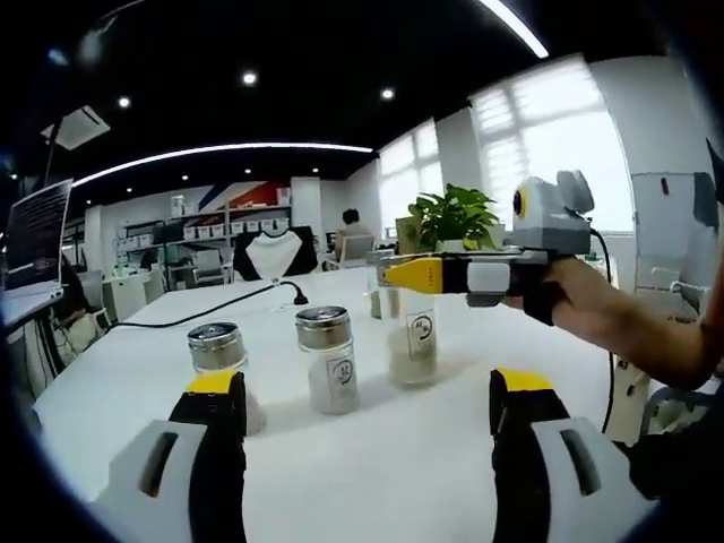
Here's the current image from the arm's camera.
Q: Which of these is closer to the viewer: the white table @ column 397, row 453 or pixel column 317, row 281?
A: the white table @ column 397, row 453
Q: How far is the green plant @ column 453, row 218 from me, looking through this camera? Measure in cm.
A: roughly 86.4 centimetres
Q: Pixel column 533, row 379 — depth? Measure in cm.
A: roughly 8.1 centimetres
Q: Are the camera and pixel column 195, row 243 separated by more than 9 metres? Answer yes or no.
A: no
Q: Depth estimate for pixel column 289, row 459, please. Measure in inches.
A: roughly 4.7 inches
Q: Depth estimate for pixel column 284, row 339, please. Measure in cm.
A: roughly 34.7 centimetres
